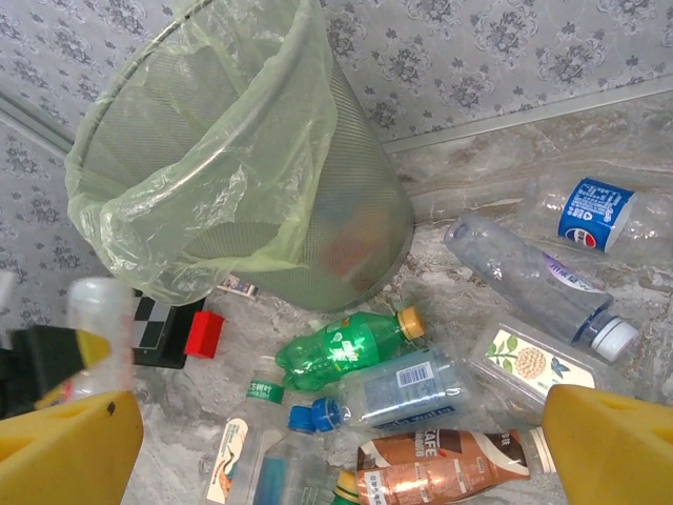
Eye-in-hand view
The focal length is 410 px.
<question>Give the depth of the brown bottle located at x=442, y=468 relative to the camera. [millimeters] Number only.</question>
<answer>320</answer>
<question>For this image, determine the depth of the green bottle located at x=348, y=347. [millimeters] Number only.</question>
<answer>406</answer>
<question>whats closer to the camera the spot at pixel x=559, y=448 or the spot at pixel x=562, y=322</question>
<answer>spot at pixel x=559, y=448</answer>
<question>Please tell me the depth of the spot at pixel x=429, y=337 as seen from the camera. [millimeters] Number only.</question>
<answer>431</answer>
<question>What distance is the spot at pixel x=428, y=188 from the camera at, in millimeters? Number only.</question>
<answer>522</answer>
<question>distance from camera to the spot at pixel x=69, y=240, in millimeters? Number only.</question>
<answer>729</answer>
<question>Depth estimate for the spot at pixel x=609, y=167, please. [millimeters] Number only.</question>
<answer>420</answer>
